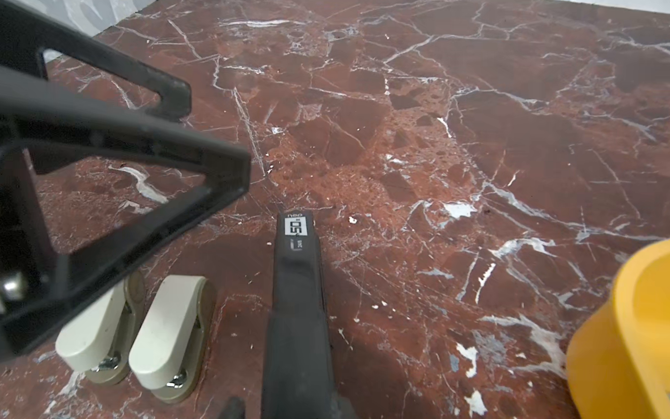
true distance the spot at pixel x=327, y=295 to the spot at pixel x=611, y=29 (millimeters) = 432
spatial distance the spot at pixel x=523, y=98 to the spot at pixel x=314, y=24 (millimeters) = 264
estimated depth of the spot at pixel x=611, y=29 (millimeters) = 422
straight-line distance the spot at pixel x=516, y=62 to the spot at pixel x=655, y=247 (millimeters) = 274
